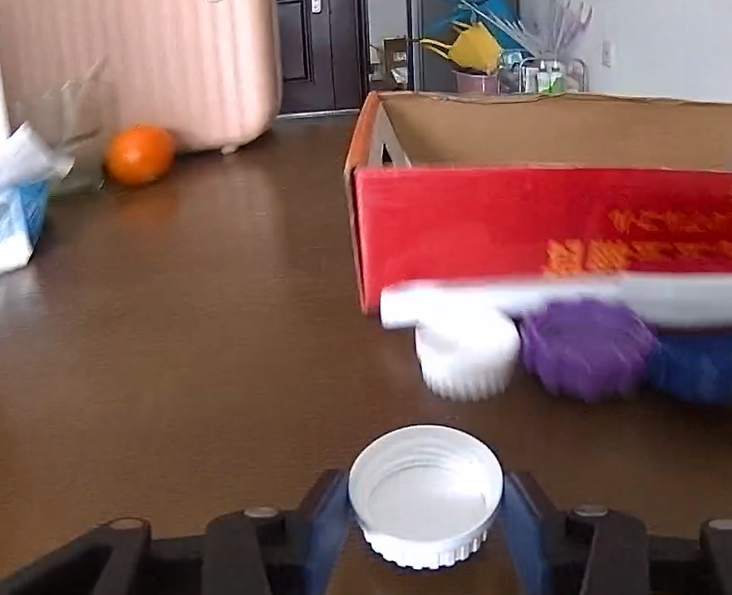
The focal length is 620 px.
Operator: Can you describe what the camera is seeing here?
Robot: A gripper at the bottom of the view is around a bottle cap on a brown surface, with more caps and an open cardboard box just beyond it. Further back there is a suitcase-like object, a round fruit and a crumpled packet. A doorway and a white wall are visible in the background.
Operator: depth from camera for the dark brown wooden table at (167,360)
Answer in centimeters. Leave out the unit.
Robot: 26.7
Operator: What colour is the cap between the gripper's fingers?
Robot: It is white.
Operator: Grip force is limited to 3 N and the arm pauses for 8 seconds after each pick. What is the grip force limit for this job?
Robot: 3 N
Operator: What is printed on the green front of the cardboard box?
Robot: The front of the box is red, not green, and it has yellow-orange characters printed on it.
